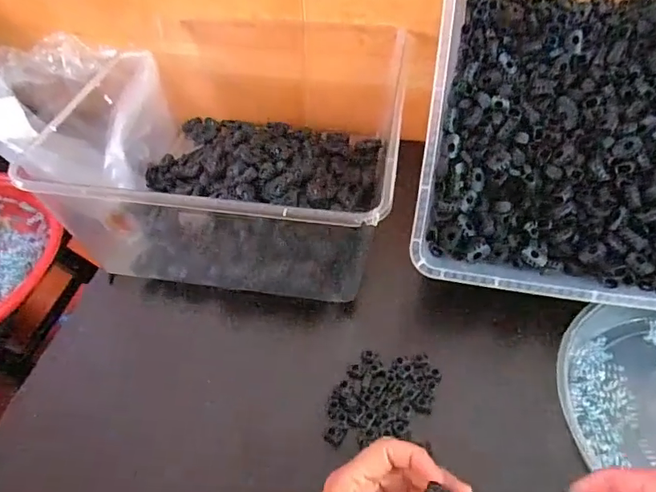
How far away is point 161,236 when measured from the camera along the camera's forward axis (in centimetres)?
48.5

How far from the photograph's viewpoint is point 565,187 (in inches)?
17.05

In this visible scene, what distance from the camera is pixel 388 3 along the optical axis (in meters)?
0.527

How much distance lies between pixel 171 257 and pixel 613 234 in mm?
394

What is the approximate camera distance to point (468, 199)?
441mm

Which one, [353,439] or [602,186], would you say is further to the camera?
[602,186]

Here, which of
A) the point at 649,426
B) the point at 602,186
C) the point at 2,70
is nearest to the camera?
the point at 649,426

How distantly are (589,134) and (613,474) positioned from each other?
0.923 feet

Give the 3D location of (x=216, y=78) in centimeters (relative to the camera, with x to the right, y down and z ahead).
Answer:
(-14.0, -21.0, 62.4)

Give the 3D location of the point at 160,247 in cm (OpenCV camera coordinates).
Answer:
(-16.2, 0.1, 48.1)

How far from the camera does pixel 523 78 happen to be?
0.465 meters

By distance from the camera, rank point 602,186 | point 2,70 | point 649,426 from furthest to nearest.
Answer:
point 2,70 > point 602,186 > point 649,426

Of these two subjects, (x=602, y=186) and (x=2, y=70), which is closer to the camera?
(x=602, y=186)

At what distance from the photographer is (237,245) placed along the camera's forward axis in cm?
46.6

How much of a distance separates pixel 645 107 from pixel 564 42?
0.096m

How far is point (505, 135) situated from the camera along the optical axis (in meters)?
0.448

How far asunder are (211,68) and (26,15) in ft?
0.921

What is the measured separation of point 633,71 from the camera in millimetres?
440

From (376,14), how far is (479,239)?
0.894 ft

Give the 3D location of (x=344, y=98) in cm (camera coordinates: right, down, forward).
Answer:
(2.0, -18.1, 61.1)

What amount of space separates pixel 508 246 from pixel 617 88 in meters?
0.170

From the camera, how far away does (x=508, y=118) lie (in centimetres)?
45.0

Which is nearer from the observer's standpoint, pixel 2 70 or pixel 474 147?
pixel 474 147
